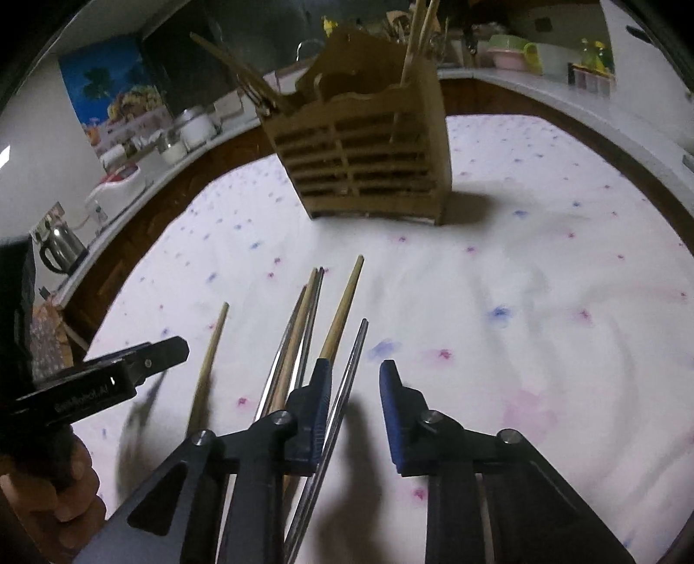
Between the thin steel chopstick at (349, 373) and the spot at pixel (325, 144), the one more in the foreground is the thin steel chopstick at (349, 373).
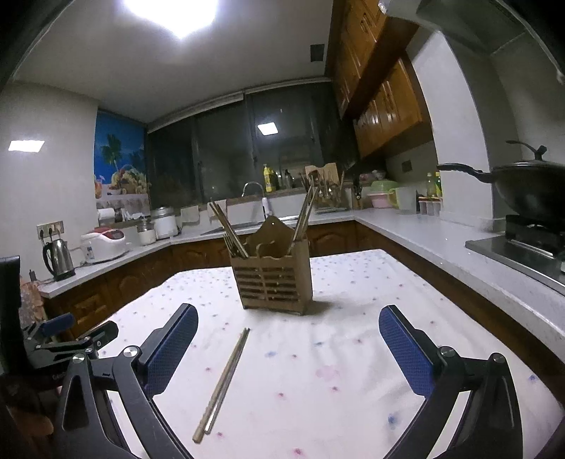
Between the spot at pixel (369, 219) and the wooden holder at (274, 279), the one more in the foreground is the wooden holder at (274, 279).
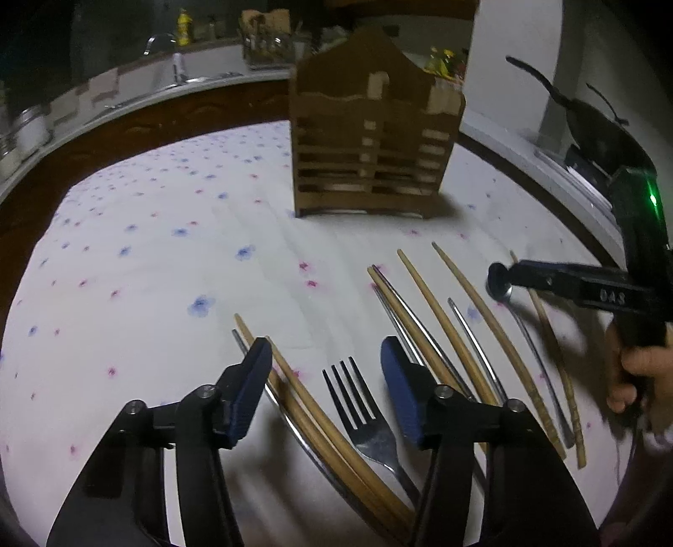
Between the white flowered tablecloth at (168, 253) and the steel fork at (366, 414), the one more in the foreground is the steel fork.
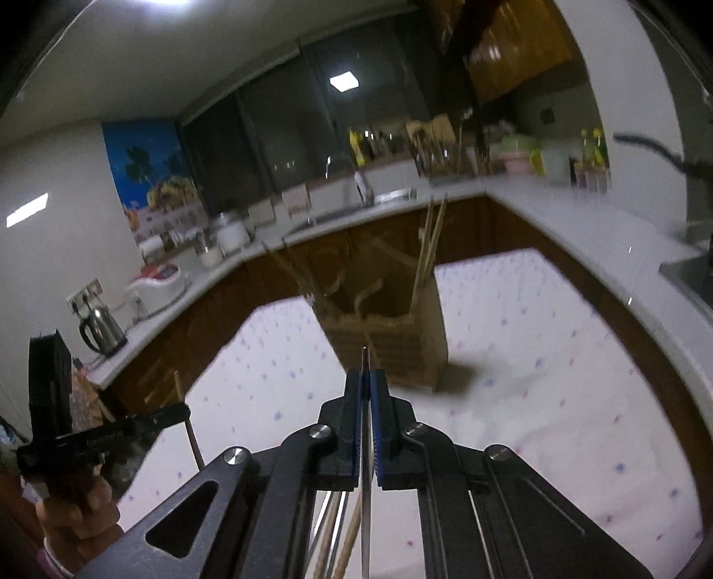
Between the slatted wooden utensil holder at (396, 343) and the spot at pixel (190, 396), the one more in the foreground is the slatted wooden utensil holder at (396, 343).
